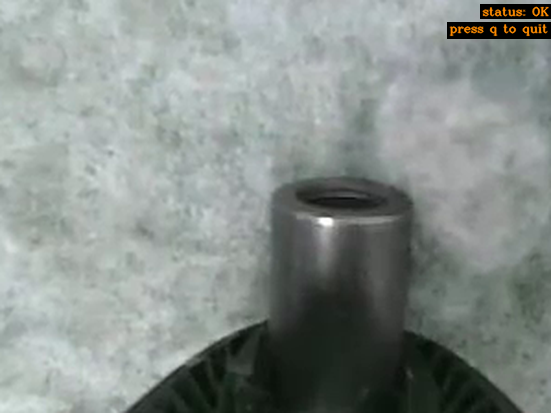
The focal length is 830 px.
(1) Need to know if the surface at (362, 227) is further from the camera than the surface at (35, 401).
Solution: No
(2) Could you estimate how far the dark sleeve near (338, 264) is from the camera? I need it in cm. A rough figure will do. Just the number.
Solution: 11
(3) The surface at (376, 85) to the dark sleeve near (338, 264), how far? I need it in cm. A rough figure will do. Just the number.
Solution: 3
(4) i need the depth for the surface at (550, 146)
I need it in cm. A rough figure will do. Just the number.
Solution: 12
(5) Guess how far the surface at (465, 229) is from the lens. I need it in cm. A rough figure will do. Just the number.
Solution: 12
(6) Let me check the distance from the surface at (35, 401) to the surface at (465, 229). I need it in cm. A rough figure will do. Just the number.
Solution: 7
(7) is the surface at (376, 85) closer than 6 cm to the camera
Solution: No
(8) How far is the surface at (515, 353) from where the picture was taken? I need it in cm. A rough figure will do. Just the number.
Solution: 13
